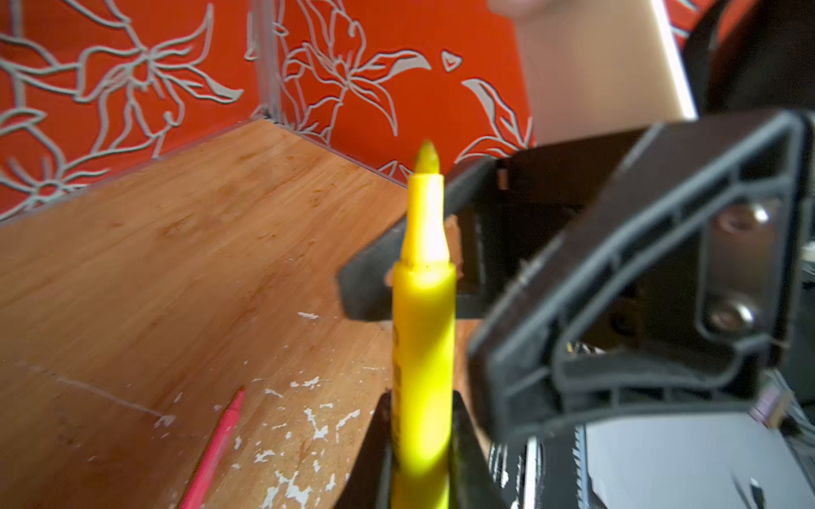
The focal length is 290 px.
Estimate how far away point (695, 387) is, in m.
0.062
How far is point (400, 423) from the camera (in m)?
0.067
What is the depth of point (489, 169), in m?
0.118
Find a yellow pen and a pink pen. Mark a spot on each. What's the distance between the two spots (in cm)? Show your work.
Yellow pen: pixel (431, 398), depth ≈ 6.5 cm
Pink pen: pixel (196, 492), depth ≈ 26.5 cm
Offset across the image ≈ 27.5 cm
Depth offset = 26.5 - 6.5 = 20.0 cm
Total distance = √(offset across the image² + depth offset²) = √(27.5² + 20.0²) = 34.0 cm
